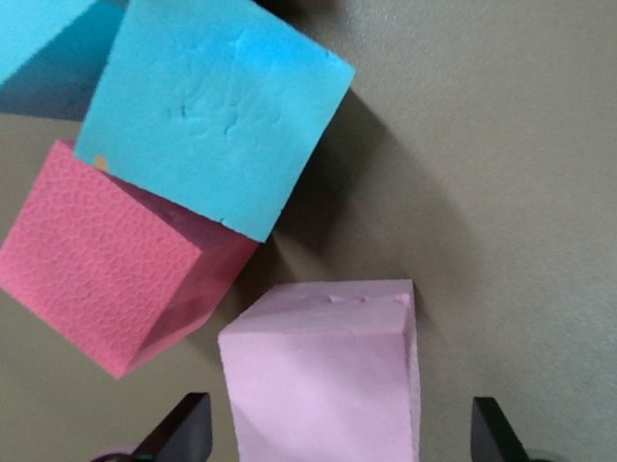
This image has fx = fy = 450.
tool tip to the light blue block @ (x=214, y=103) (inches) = 5
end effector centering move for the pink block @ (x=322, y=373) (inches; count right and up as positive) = +0, +1
